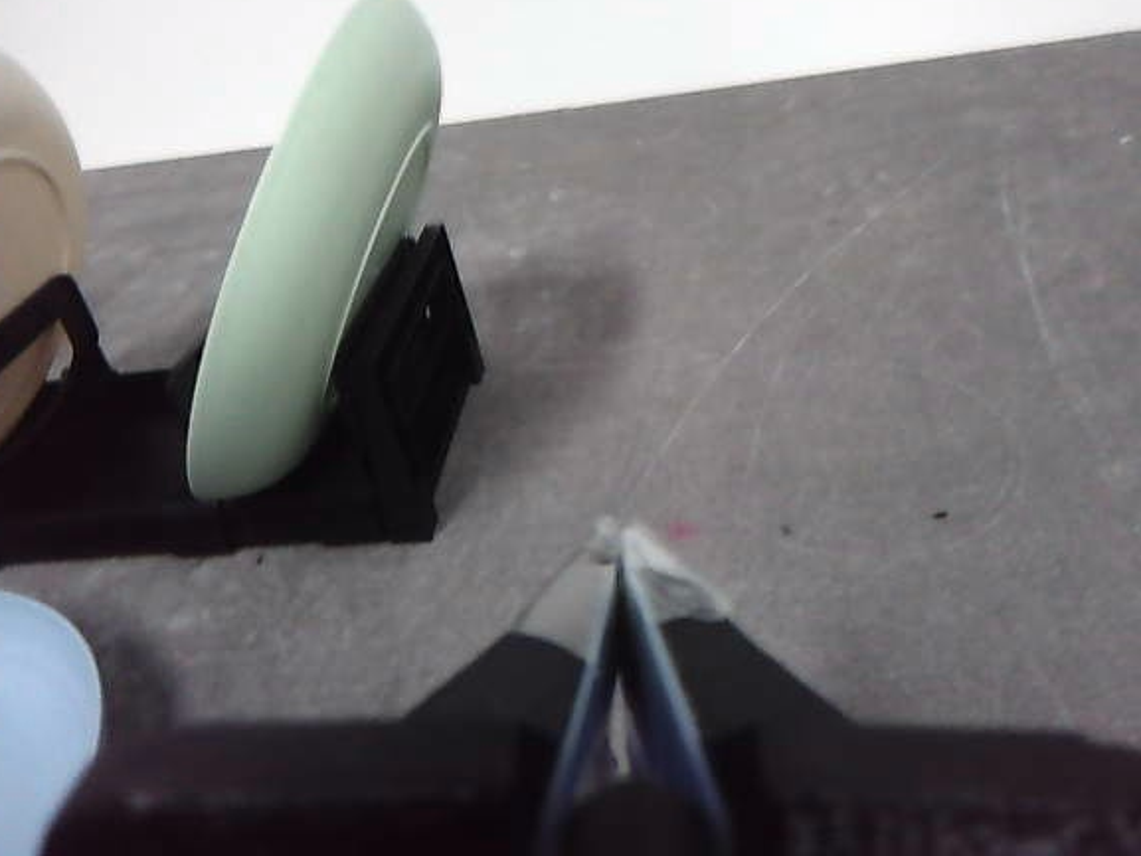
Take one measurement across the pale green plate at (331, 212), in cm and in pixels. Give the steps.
Physical span ≈ 17.3 cm
Opposite edges: (202, 496), (418, 14)
Apparent span = √((418 − 202)² + (496 − 14)²) = 528 px
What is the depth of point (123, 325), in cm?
52.7
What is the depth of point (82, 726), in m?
0.271
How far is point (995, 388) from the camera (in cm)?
36.1
